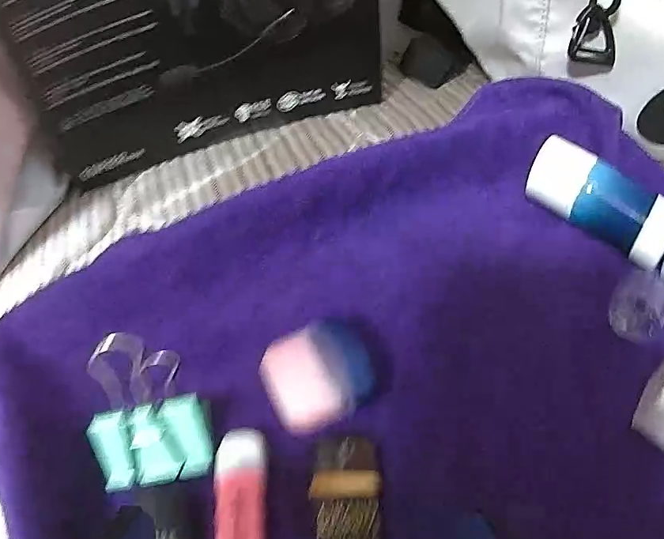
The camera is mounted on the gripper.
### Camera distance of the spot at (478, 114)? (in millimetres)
Approx. 244 mm

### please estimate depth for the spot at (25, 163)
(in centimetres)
Approx. 24.5 cm

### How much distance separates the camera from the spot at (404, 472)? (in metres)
Approx. 0.152 m

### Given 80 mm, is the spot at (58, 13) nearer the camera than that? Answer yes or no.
No

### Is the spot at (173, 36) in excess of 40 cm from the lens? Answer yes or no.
No

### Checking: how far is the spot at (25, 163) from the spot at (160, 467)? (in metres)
Approx. 0.206 m

